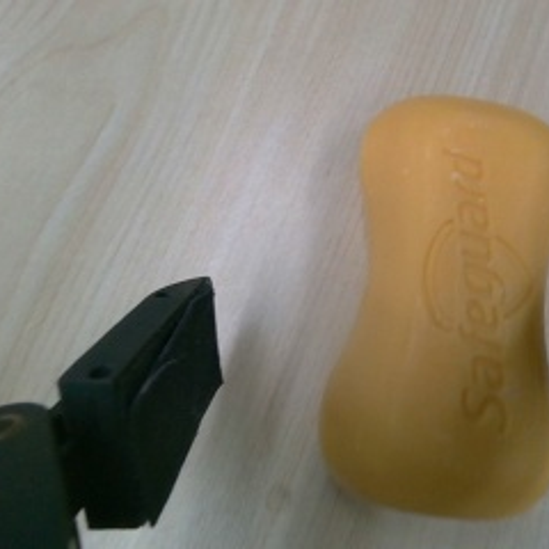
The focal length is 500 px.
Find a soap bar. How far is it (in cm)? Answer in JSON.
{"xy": [454, 309], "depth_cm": 9.8}
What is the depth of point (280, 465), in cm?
11.8
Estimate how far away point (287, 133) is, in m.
0.14
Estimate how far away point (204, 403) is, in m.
0.09
